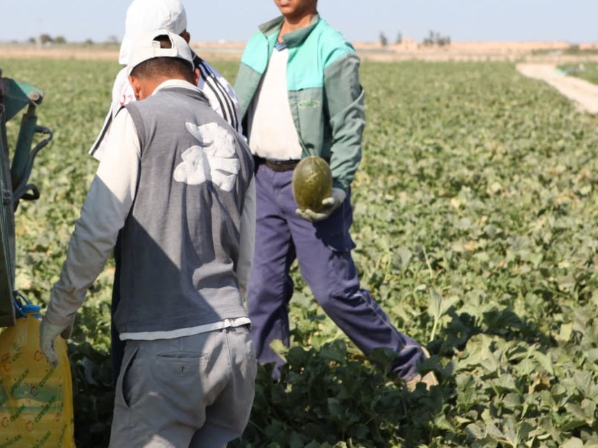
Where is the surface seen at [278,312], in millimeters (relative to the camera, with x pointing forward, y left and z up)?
(5821, 108, -466)

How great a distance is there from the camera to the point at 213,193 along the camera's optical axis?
345cm

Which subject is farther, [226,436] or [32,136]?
[32,136]

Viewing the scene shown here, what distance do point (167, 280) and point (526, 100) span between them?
85.7 feet

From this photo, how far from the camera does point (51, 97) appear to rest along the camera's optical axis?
95.7ft

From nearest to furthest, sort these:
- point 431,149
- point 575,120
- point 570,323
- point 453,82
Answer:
point 570,323, point 431,149, point 575,120, point 453,82

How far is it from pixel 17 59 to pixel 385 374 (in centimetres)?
6679

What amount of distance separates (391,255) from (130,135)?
5106 mm

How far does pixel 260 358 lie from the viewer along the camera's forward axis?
5.71 meters

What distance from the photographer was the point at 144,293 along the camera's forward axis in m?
3.38

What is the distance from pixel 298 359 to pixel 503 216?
5.33m

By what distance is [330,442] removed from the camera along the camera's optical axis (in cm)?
503

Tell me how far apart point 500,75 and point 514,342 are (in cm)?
4286

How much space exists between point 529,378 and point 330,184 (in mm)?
1446

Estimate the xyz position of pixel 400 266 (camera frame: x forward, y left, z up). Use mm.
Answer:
(8057, -732, -306)

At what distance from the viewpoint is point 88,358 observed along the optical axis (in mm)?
5245

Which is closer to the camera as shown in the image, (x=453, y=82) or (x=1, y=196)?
(x=1, y=196)

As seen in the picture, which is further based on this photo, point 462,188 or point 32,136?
point 462,188

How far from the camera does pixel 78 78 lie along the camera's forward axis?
41.0m

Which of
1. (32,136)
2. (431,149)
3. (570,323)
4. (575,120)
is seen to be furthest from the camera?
(575,120)

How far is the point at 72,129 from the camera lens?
741 inches

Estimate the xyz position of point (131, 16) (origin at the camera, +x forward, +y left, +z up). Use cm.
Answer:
(412, 63, 79)

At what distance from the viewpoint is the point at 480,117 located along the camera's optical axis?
2227 centimetres
